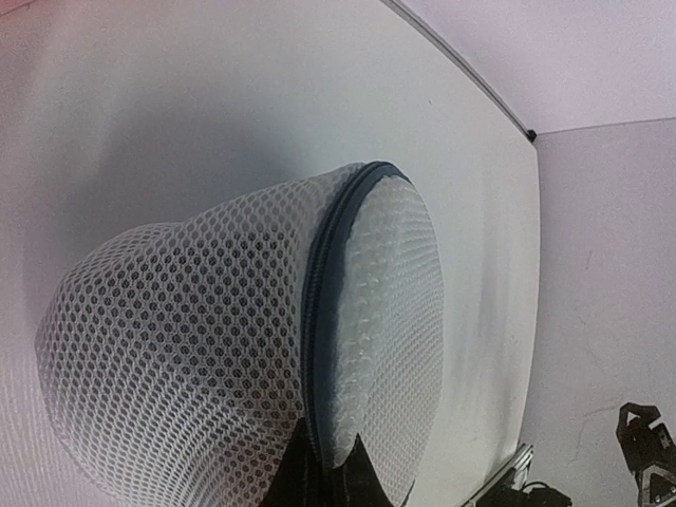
Along the camera's viewing axis, pixel (196, 104) is 21.3 cm out.
The depth gap between pixel (82, 117) and the farther pixel (599, 311) is 44.7 cm.
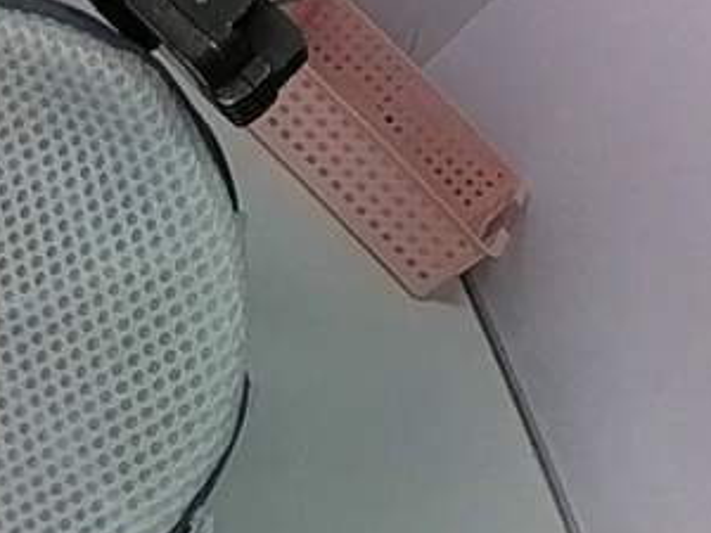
Along the camera's viewing axis, pixel (524, 472) is 65.8 cm out.
The depth gap between pixel (3, 515) and the farther pixel (489, 413) is 49.5 cm.
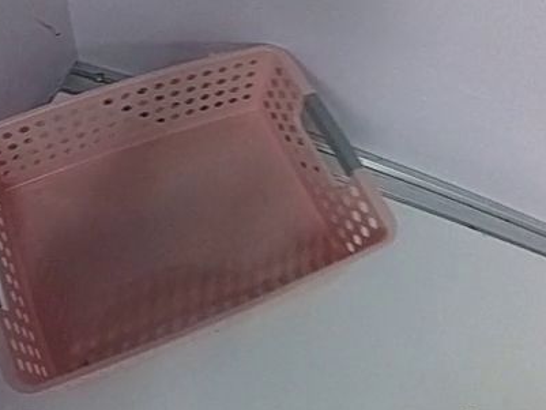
Along the camera's viewing axis, pixel (391, 382) is 37.1 cm out.
